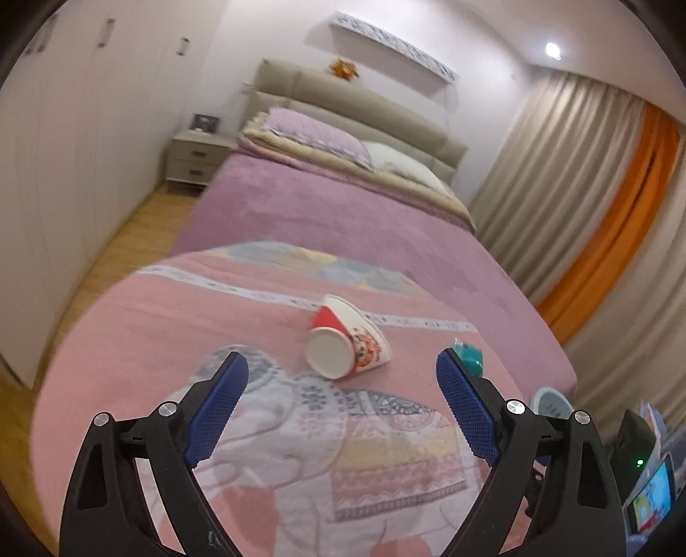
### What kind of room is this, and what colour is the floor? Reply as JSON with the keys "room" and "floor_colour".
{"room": "bedroom", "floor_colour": "light brown"}

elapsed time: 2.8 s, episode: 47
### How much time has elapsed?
The elapsed time is 2.8 s.

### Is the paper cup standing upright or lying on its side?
Lying on its side

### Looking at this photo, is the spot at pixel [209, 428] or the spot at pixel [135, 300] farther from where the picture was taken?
spot at pixel [135, 300]

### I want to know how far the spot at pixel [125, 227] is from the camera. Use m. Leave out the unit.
1.093

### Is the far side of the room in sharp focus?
No, the far side of the room looks soft and slightly blurry.

